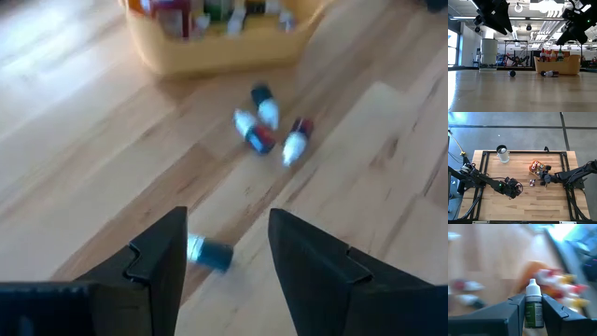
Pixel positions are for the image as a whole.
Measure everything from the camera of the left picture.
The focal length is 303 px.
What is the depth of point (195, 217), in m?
0.25
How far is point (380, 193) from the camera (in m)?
0.27
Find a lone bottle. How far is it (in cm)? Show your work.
Pixel: (208, 252)
Opposite edges: (204, 265), (212, 239)
Apparent size = √((212 − 204)² + (265 − 239)²) = 27 px
Real size ≈ 2.0 cm
Distance from the camera = focal length × real size / apparent size = 303 × 2.0 / 27 = 22.4 cm
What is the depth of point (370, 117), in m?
0.31
